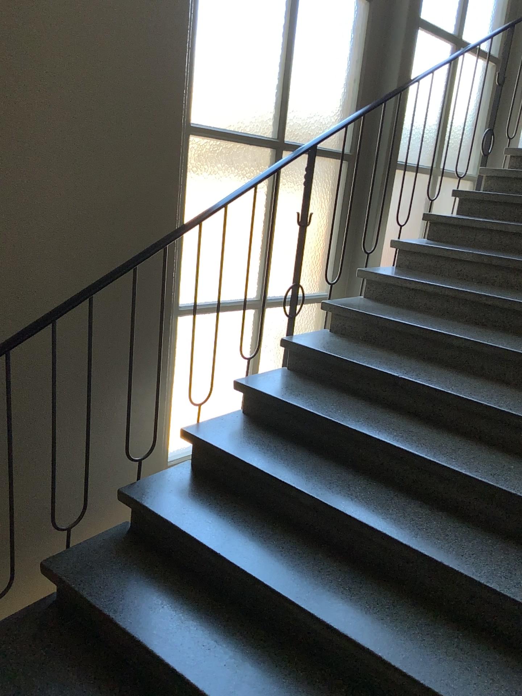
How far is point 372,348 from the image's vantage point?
2818mm

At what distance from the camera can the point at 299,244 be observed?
2.72 meters

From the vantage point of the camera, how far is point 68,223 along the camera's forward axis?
2.17 meters

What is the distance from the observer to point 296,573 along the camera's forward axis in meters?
1.84

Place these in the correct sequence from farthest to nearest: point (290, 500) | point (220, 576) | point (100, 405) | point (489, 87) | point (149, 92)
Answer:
point (489, 87)
point (100, 405)
point (149, 92)
point (290, 500)
point (220, 576)

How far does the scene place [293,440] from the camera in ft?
8.08

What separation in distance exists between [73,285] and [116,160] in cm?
51

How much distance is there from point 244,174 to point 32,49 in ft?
4.32

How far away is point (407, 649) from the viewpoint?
5.18ft

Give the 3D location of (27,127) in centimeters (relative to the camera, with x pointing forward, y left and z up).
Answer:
(198, 80, 73)

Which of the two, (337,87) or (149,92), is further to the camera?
(337,87)

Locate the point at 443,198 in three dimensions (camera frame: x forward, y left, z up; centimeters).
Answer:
(379, -120, 93)

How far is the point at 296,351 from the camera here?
109 inches

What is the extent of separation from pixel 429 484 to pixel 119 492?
1.19m

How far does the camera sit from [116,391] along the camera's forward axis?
253cm

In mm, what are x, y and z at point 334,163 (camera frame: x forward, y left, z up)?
(2980, -384, 914)

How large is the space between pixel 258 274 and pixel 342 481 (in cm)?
102

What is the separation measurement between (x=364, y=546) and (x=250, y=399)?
0.88 meters

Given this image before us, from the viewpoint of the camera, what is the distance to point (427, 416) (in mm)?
2389

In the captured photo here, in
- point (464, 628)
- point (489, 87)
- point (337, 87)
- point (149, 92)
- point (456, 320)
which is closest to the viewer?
point (464, 628)

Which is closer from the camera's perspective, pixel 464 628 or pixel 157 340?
pixel 464 628

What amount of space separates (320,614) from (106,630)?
0.69m

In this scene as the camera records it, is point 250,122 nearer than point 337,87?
Yes
